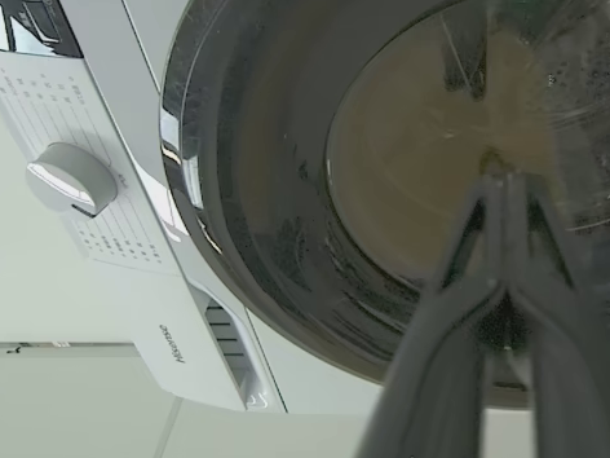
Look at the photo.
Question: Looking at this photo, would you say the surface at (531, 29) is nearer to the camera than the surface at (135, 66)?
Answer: Yes

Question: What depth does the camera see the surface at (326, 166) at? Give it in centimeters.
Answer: 42.0 cm

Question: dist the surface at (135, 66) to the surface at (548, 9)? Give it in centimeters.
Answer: 26.6 cm

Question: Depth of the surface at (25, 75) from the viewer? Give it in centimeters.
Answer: 49.4 cm

